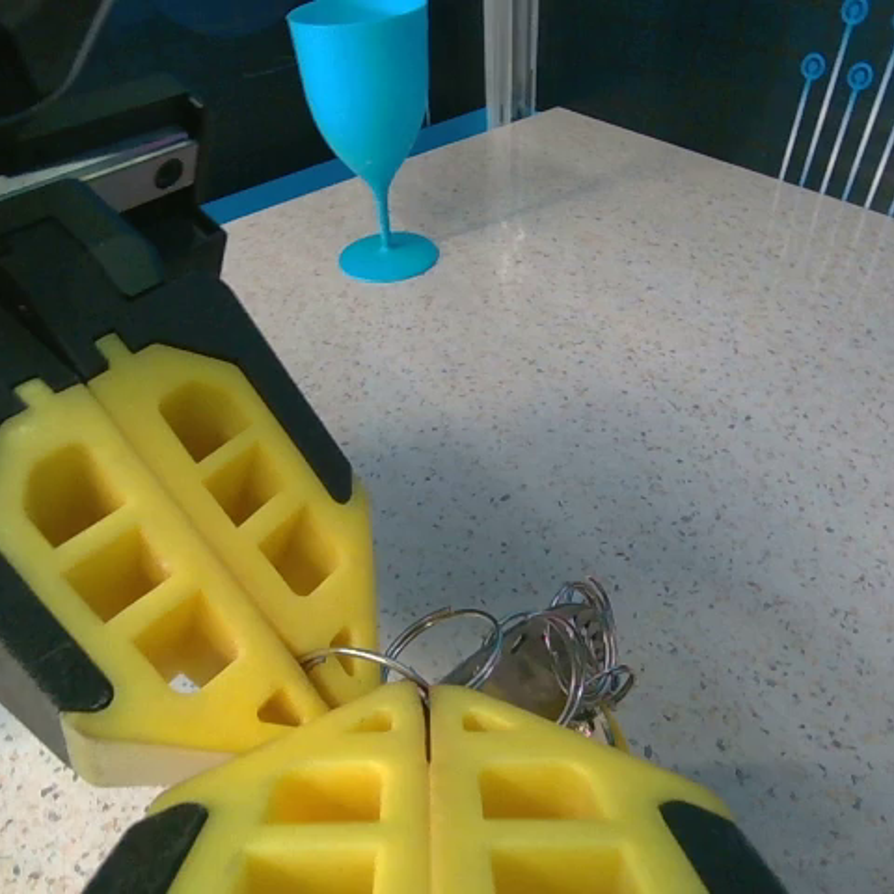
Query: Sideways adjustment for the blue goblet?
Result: Estimate: 3.6 centimetres to the left.
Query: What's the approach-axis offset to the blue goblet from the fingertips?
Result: It's 40.5 centimetres.
